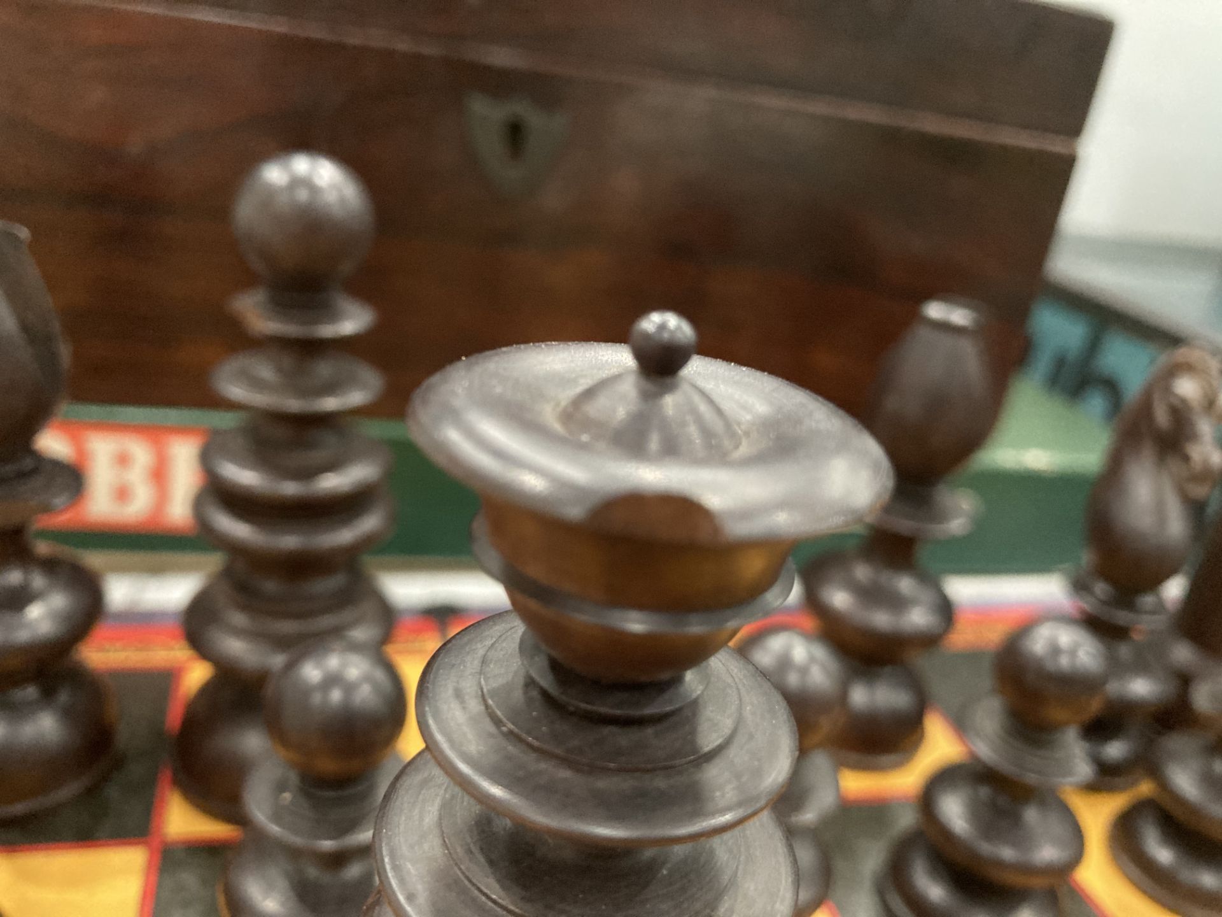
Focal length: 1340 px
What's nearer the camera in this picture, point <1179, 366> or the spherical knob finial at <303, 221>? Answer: The spherical knob finial at <303, 221>
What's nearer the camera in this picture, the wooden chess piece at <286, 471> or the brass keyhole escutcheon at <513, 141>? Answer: The wooden chess piece
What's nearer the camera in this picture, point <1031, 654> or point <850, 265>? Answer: Point <1031, 654>
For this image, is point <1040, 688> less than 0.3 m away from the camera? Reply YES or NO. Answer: YES
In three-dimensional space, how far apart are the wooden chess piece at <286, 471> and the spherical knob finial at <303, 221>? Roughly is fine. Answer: Around 0.04 m
